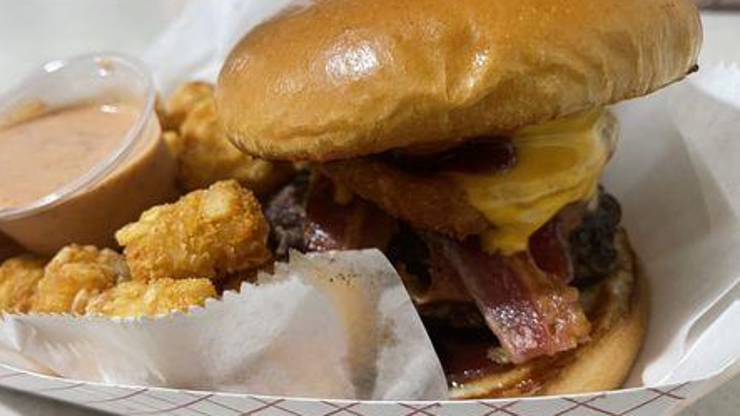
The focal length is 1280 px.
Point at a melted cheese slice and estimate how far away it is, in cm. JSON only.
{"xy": [542, 177], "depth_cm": 29.6}
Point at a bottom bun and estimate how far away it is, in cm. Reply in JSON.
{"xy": [590, 356], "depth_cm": 29.5}
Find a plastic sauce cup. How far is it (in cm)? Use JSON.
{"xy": [89, 182], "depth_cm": 32.7}
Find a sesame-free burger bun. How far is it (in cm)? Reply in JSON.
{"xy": [458, 47], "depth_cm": 27.3}
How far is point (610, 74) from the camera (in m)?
0.27
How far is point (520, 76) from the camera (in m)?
0.27
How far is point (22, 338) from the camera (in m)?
0.29
